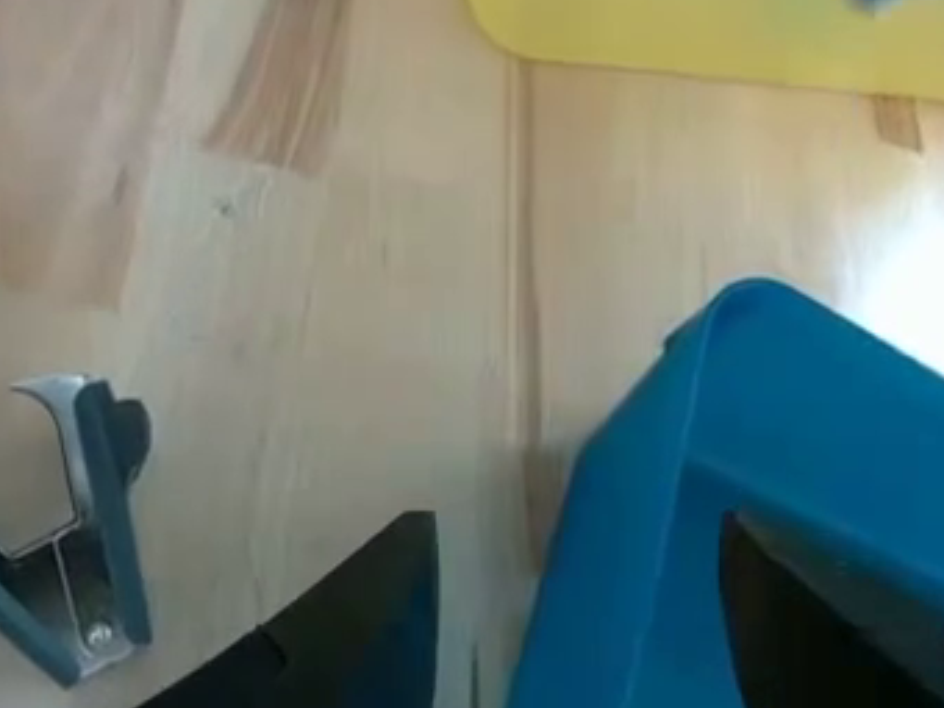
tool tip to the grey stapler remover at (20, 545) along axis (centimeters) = 6
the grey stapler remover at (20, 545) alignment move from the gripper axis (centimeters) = left 11, down 3
